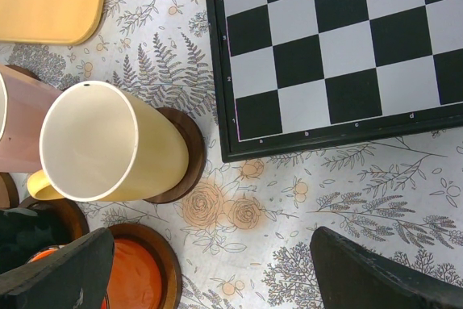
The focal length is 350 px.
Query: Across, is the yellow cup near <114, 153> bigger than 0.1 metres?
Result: nope
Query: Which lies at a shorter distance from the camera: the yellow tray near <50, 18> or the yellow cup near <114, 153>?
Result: yellow cup
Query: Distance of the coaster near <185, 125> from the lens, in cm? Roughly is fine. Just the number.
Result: 32
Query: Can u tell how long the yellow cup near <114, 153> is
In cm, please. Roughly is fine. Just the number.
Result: 11
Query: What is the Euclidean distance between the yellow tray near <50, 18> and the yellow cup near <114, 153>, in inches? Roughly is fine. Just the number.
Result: 9
